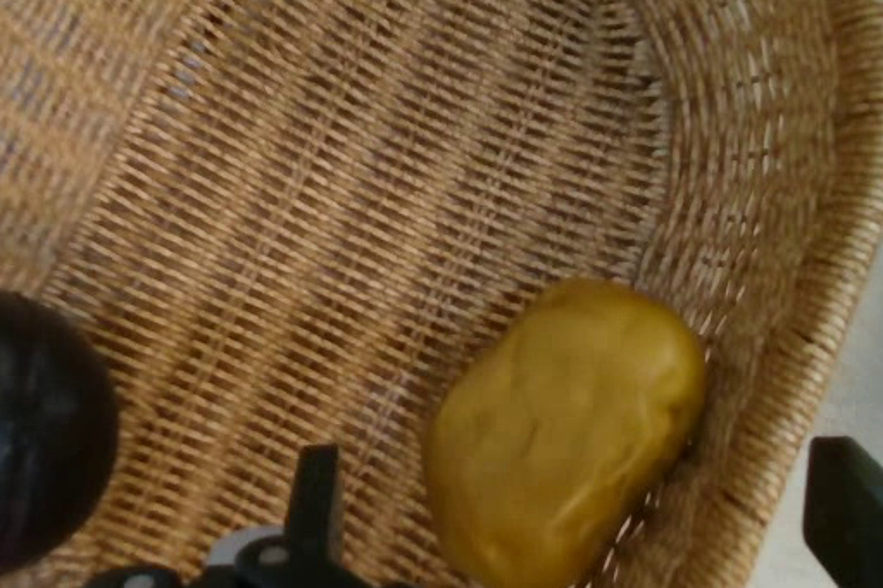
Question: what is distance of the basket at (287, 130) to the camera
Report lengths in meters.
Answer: 0.343 m

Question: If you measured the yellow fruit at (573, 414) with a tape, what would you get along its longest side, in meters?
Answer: 0.091 m

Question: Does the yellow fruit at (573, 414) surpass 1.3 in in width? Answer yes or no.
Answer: Yes

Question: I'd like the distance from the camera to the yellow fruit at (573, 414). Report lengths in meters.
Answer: 0.269 m

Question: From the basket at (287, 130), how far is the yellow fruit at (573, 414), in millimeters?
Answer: 138 mm

